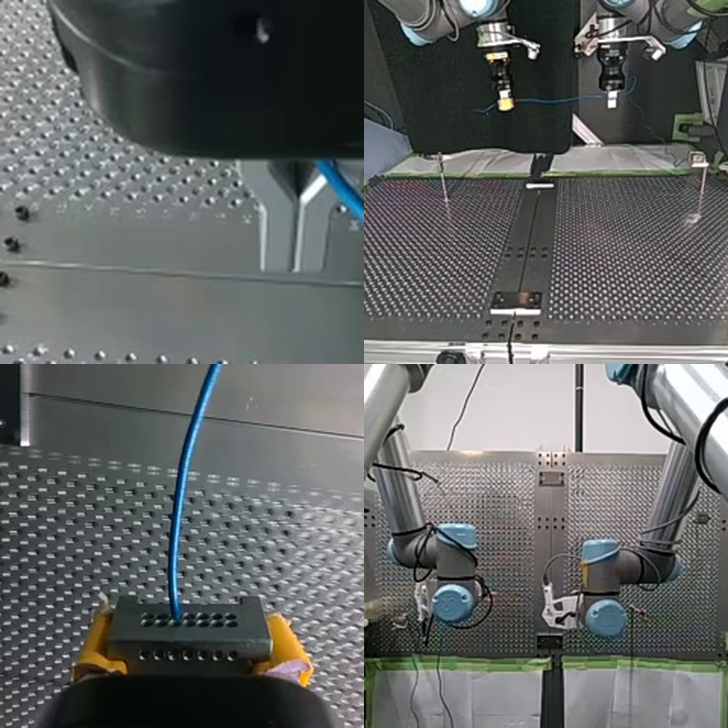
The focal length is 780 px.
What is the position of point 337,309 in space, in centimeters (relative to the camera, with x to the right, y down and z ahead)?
(10.5, 8.6, 52.0)

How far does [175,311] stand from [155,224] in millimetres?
79

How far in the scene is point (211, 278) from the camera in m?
0.541

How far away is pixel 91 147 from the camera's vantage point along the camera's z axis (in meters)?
0.634

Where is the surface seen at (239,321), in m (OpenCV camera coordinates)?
(0.039, 0.094, 0.516)

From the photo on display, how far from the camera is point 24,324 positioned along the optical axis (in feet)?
1.709

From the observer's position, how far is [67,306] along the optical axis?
52.9 cm

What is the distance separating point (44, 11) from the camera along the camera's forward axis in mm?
761

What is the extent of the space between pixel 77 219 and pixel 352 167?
217 millimetres

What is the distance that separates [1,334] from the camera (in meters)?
0.516

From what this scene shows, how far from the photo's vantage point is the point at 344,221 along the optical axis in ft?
1.881

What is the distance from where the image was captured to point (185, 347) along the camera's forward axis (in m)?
0.504

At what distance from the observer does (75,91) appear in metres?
0.682

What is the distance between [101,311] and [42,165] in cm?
15.0

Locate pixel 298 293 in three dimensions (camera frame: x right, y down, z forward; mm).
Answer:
(80, 77, 530)
